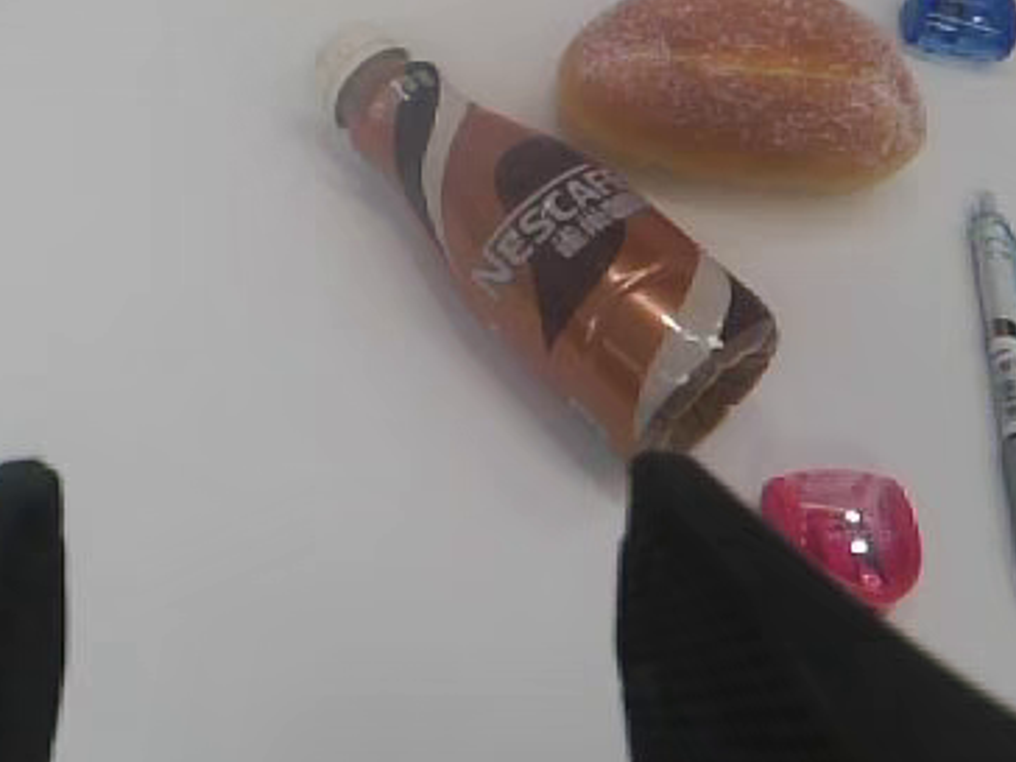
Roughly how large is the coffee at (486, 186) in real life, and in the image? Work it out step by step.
Physical size: about 16.4 cm
Edge pixels: (336, 46), (727, 412)
Apparent size = sqrt((727 - 336)^2 + (412 - 46)^2) = 536 px
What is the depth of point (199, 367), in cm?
41.1
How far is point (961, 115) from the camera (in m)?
0.492
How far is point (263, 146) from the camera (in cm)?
46.7
